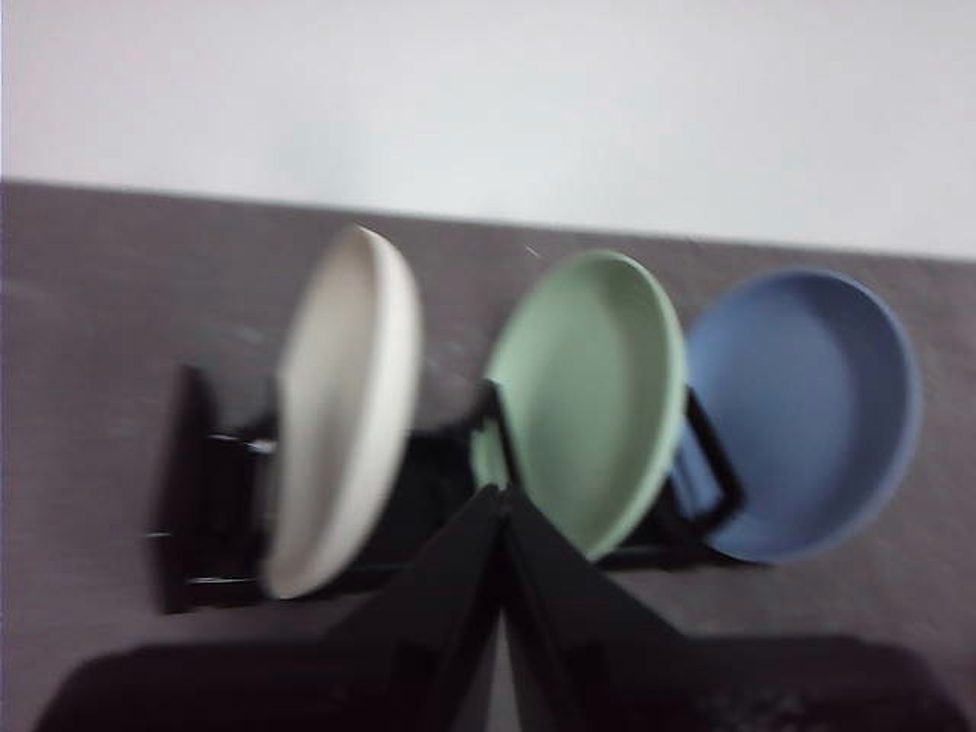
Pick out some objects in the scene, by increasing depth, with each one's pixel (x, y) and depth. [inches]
- white plate: [349, 366]; 15.4 in
- green plate: [587, 369]; 17.6 in
- blue plate: [807, 382]; 18.8 in

